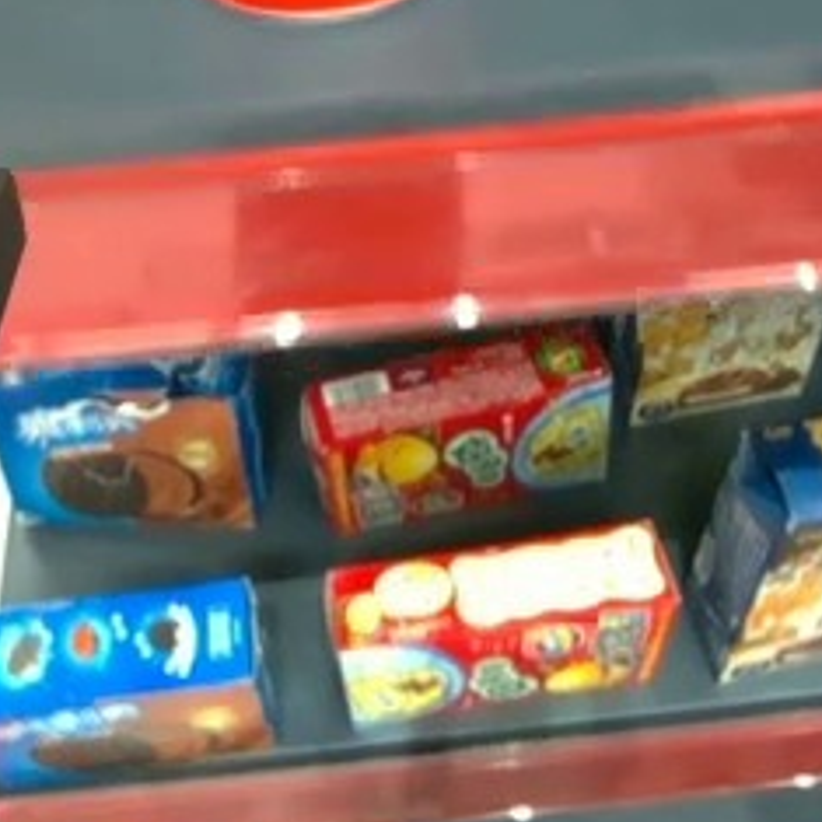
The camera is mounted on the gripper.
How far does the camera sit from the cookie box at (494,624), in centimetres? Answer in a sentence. The distance from the camera to the cookie box at (494,624) is 47.0 centimetres.
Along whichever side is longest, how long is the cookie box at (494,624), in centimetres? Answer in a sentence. The maximum extent of the cookie box at (494,624) is roughly 14.3 centimetres.
